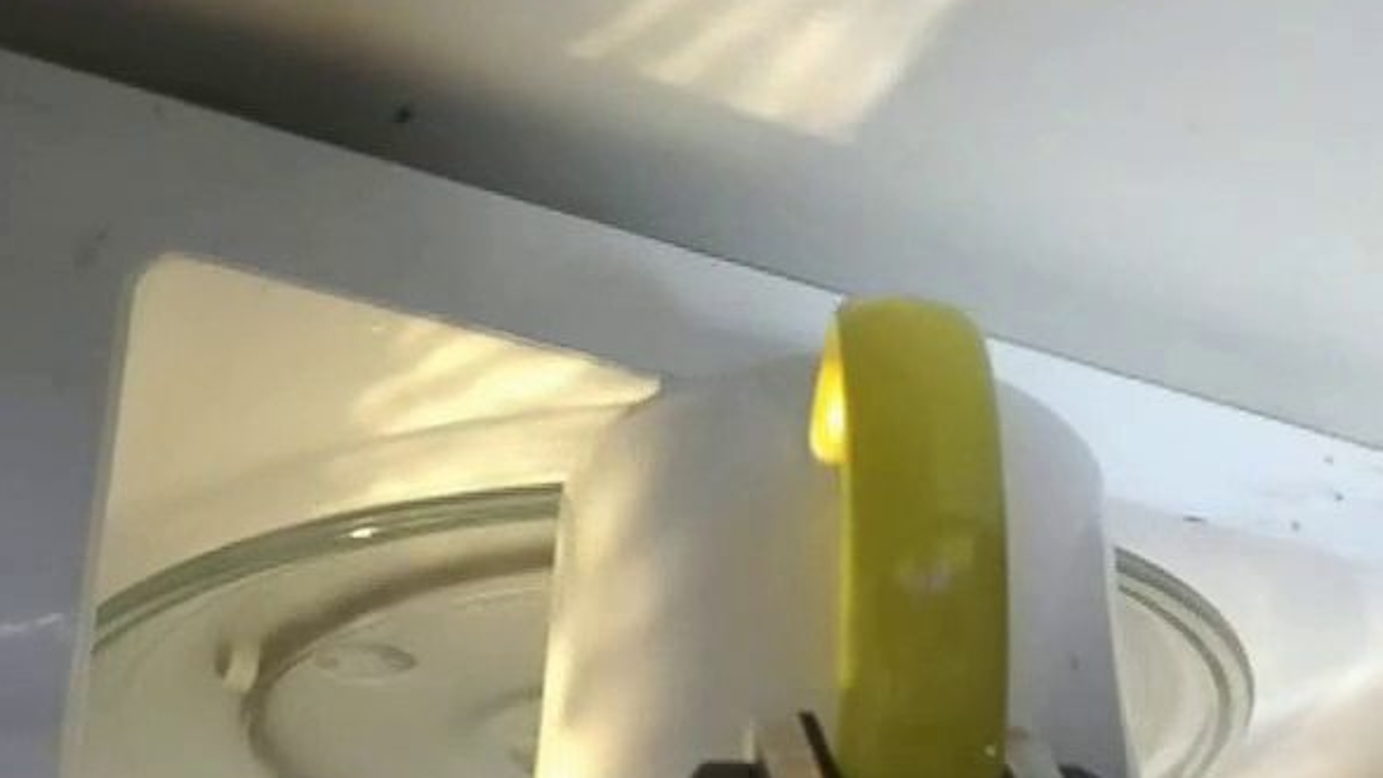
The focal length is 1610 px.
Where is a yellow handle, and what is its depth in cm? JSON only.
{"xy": [924, 597], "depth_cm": 15.8}
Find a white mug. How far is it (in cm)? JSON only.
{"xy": [693, 656], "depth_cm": 18.2}
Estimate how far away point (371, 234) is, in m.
0.238
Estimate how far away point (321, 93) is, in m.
0.251
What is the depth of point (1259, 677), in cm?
34.9
